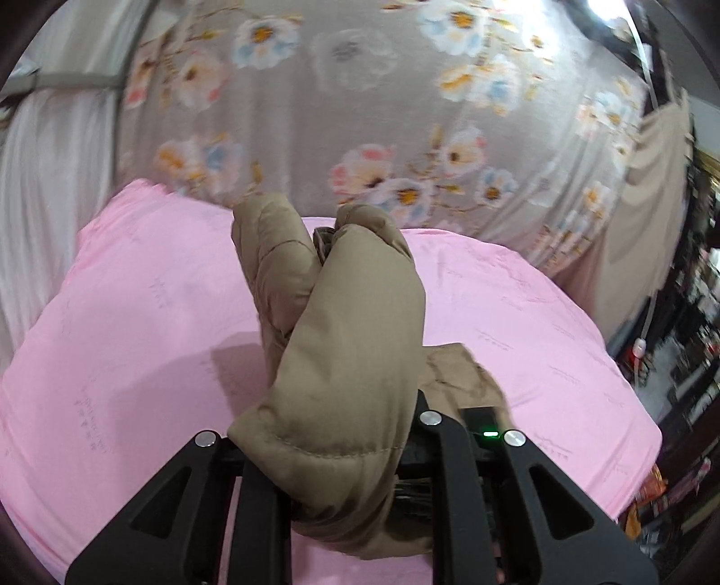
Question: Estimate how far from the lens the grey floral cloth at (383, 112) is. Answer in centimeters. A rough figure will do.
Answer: The grey floral cloth at (383, 112) has a depth from the camera of 63 cm.

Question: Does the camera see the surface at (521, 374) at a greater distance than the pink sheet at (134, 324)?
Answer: yes

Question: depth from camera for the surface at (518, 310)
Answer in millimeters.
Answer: Seen from the camera, the surface at (518, 310) lies at a depth of 715 mm.

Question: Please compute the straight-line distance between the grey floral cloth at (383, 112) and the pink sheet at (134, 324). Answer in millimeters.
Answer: Measured point to point, the grey floral cloth at (383, 112) and the pink sheet at (134, 324) are 747 mm apart.

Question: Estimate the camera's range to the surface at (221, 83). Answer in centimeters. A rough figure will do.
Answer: The surface at (221, 83) lies at roughly 49 cm from the camera.

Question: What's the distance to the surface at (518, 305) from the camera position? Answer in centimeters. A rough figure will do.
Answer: From the lens, the surface at (518, 305) is about 74 cm away.

